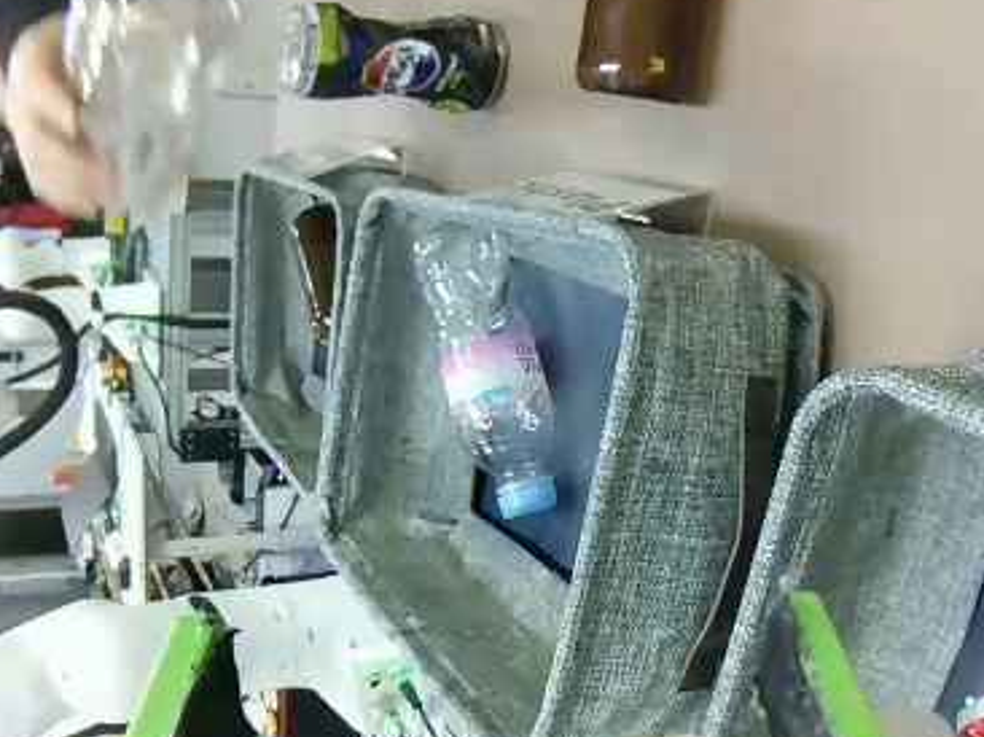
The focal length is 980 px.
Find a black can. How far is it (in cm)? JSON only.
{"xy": [396, 57], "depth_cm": 55.9}
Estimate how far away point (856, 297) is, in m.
0.36
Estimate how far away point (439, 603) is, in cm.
52.0
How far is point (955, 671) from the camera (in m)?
0.31
